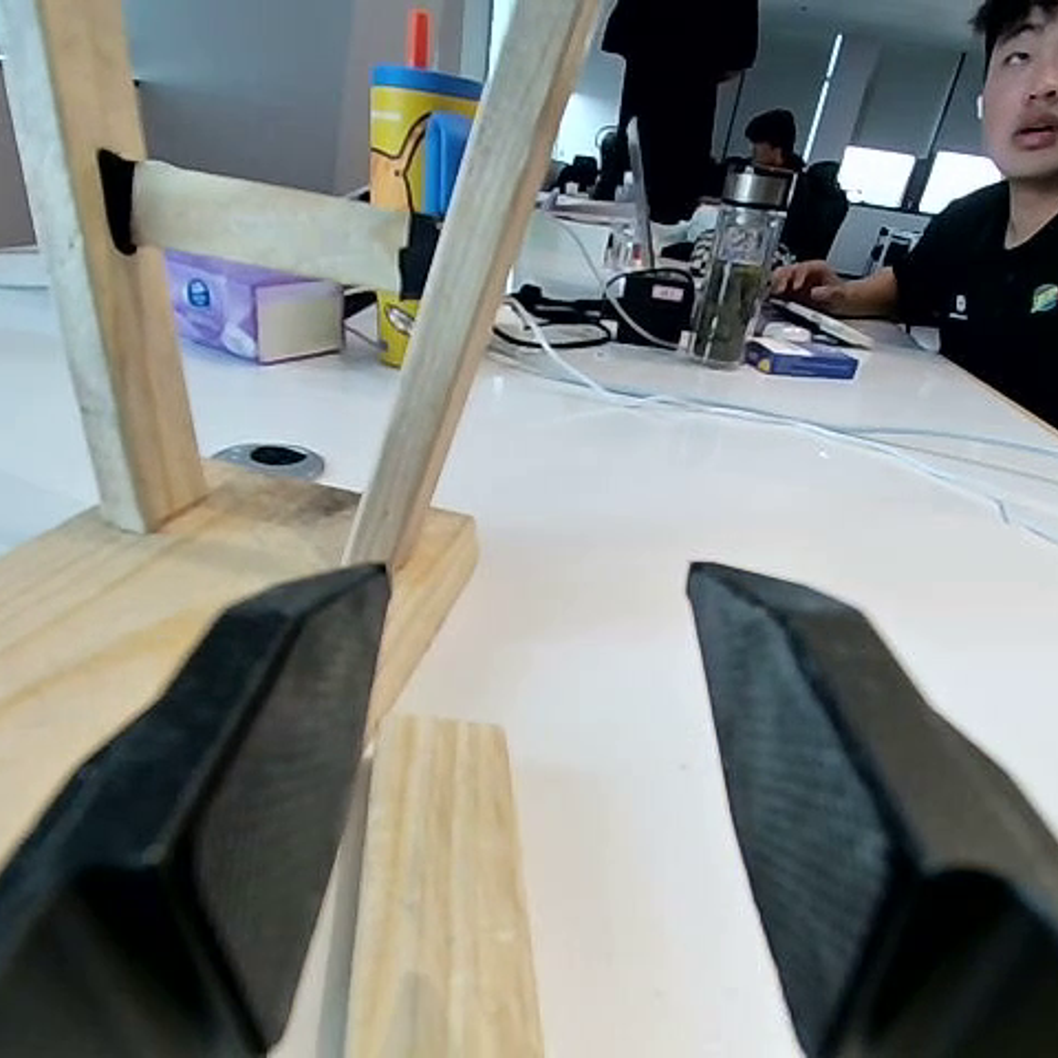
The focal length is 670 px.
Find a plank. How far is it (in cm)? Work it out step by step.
Pixel: (444, 953)
Edges: (362, 887), (523, 887)
Apparent size = 523 − 362 = 161 px
Actual size ≈ 3.3 cm
Distance = focal length × actual size ÷ apparent size = 670 × 3.3 ÷ 161 = 13.7 cm
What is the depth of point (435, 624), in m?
0.24
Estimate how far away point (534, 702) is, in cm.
21.8
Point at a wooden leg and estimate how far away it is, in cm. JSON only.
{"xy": [65, 45], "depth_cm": 19.3}
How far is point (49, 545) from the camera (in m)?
0.22
